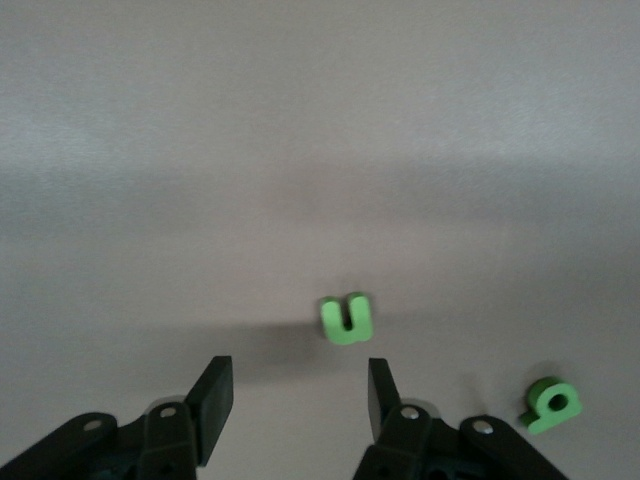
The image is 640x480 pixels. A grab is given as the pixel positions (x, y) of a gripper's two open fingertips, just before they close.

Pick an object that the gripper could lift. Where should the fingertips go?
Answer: [[527, 368], [556, 431]]

